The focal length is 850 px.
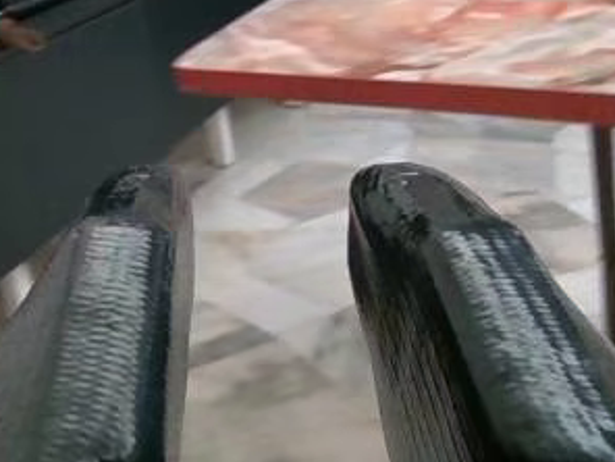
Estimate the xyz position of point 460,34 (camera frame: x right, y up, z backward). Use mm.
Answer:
(94, 123, -528)

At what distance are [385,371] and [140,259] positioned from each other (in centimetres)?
3.3

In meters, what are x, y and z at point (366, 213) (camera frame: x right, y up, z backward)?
(0.006, 0.002, -0.092)

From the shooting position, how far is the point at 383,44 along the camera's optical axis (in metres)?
0.532

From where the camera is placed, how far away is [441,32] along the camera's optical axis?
0.537 m

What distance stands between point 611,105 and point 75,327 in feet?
1.350

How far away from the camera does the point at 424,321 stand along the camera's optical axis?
0.074 metres

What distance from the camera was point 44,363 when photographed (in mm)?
60

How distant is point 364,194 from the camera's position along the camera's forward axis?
0.095 metres

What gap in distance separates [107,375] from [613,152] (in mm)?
866

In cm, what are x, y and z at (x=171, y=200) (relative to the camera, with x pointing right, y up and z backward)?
(-1.4, 0.3, -8.4)

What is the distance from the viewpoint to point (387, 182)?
9.3 cm

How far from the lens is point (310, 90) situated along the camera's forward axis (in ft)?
1.663

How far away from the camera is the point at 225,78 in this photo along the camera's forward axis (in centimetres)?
53.3

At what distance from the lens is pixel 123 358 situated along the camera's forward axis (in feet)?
0.201

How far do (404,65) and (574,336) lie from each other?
1.448 ft

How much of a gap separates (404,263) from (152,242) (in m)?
0.023

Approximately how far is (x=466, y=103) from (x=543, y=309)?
41.0 cm
